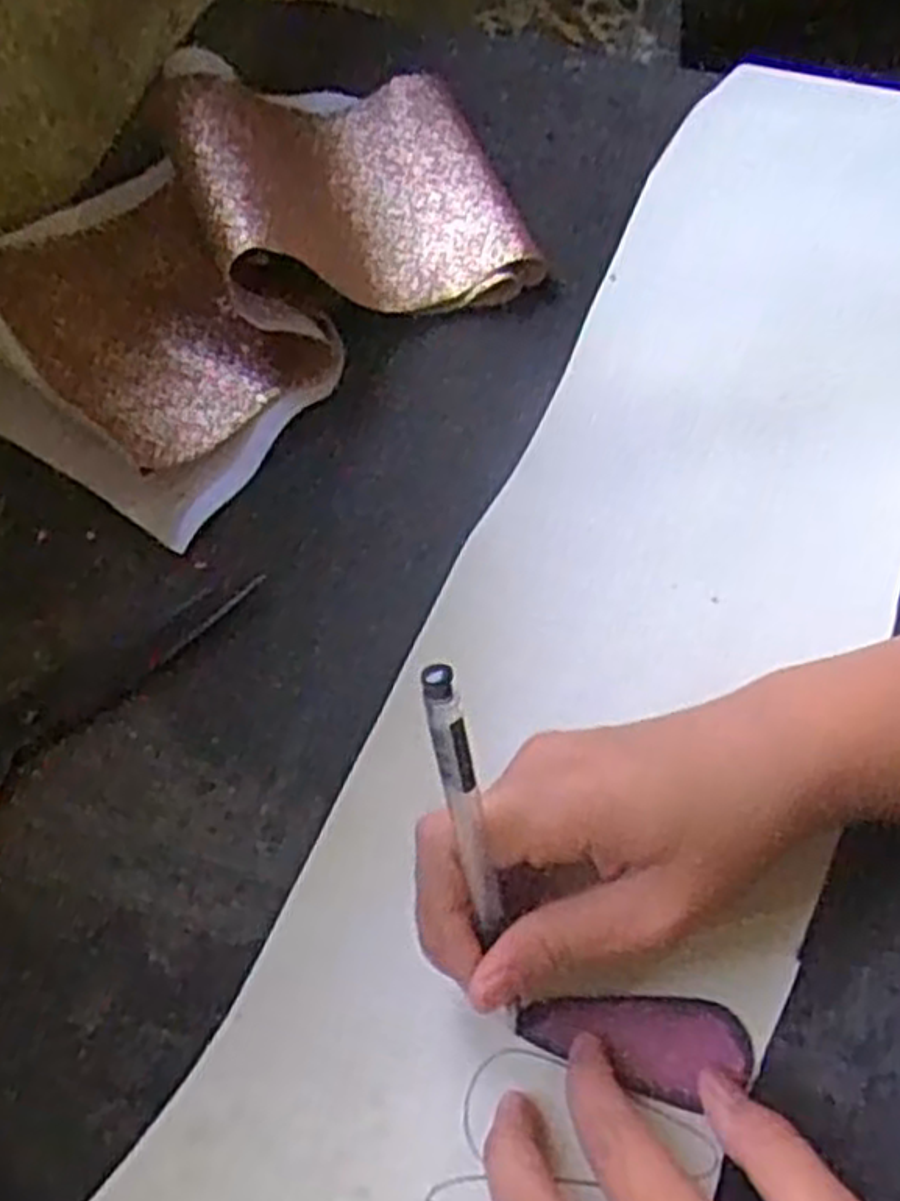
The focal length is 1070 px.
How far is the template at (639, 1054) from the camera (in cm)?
32.2
